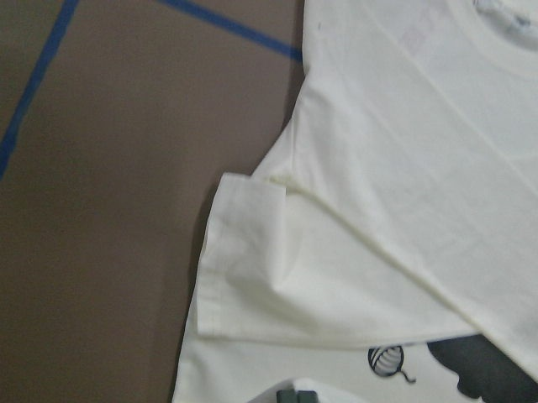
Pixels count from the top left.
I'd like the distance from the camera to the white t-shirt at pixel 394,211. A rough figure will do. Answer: roughly 33 centimetres
